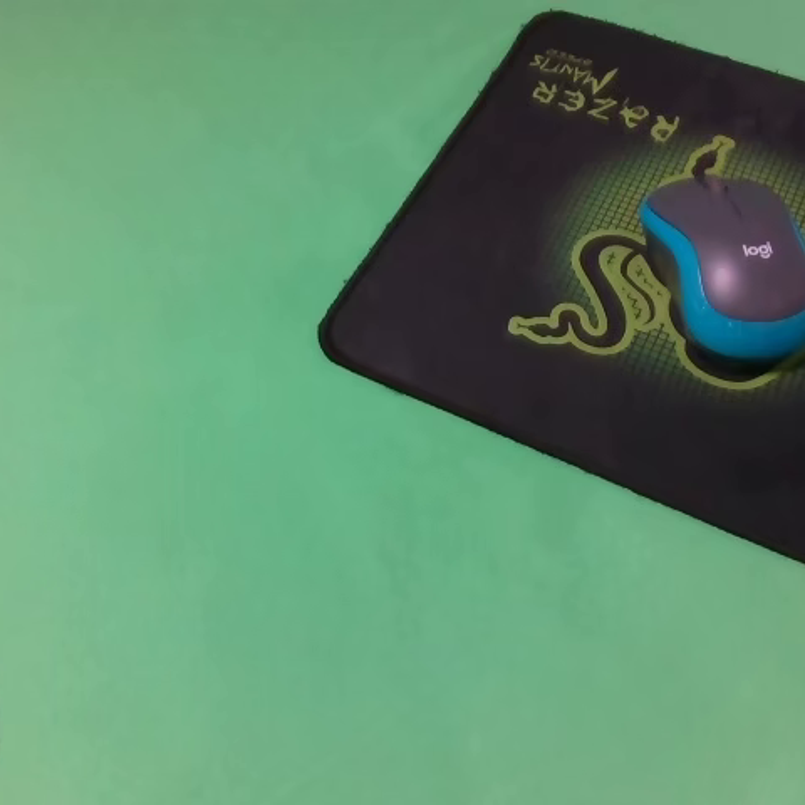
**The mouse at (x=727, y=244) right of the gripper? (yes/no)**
yes

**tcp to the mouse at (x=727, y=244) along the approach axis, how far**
0.29 m

